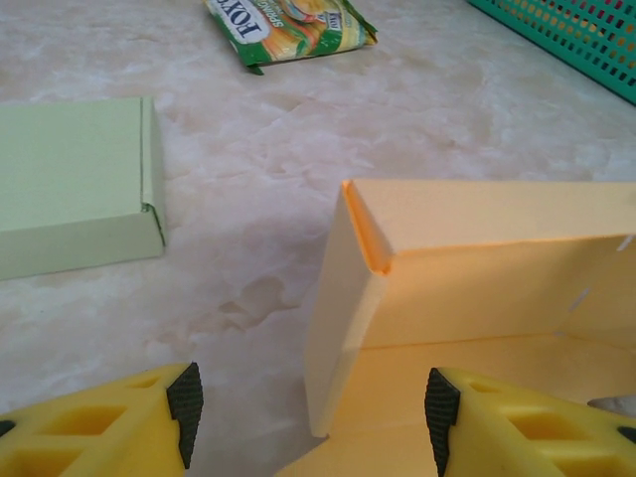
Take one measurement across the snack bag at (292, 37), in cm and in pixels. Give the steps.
Physical size: about 14.8 cm
Opposite edges: (228, 37), (375, 37)
Size in pixels = 375 - 228 = 147 px
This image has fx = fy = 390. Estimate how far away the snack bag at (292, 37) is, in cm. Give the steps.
Depth = focal length * physical size / size in pixels = 390 * 14.8 / 147 = 39.3 cm
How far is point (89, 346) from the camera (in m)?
0.202
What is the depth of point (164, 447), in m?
0.073
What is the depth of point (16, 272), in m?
0.215
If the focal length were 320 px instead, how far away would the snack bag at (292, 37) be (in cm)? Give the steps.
Depth = focal length * physical size / size in pixels = 320 * 14.8 / 147 = 32.2 cm
